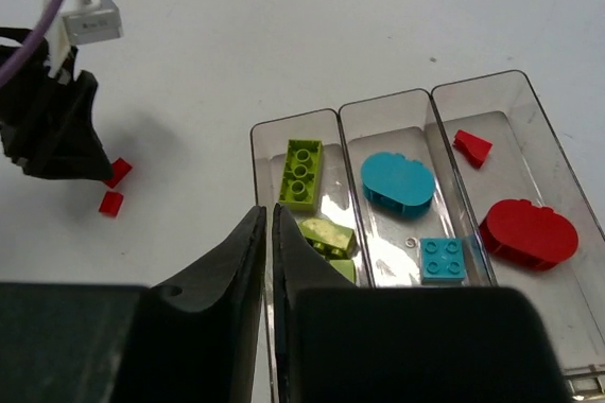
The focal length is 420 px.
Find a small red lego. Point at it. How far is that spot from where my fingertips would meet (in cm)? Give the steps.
Where the fingertips would meet: at (270, 215), depth: about 14.9 cm
Small red lego: at (474, 147), depth: about 36.6 cm
Ahead = object depth - fingertip depth = 36.6 - 14.9 = 21.7 cm
Right of the fingertips: about 17.2 cm
Down from the fingertips: about -3.6 cm
Distance = sqrt(ahead^2 + right^2 + down^2) = sqrt(21.7^2 + 17.2^2 + (-3.6)^2) = 27.9 cm
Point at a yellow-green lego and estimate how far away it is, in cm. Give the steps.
Location: (300, 184)
Edges: (297, 211), (304, 140)
Apparent size = sqrt((304 - 297)^2 + (211 - 140)^2) = 71 px
Physical size: about 6.9 cm
Depth = focal length * physical size / apparent size = 420 * 6.9 / 71 = 40.8 cm
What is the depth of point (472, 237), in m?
0.32
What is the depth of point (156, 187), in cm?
43.8
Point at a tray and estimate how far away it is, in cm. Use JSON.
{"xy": [578, 298], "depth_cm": 31.1}
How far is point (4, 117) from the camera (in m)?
0.33
